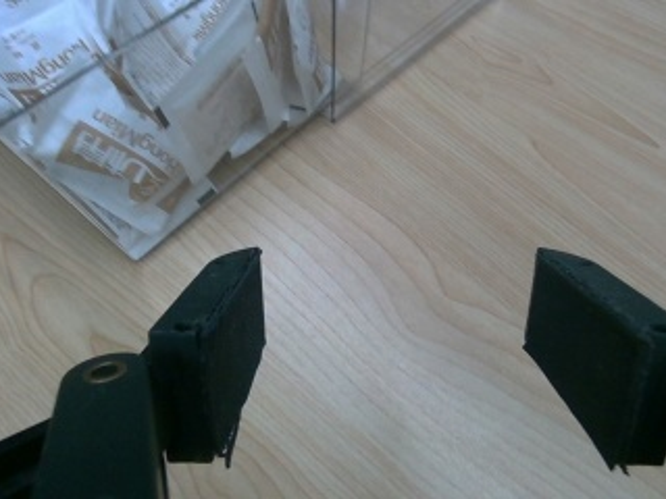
How far is point (173,140) to point (635,50), in mm?
=> about 297 mm
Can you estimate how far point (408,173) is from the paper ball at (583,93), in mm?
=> no paper ball visible
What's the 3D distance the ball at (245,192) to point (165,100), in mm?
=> no ball in this image
What depth would a depth sensor at the camera report for the box wall at (375,40), in mm?
=> about 281 mm
Locate any sachets with one point.
=> (94,134)
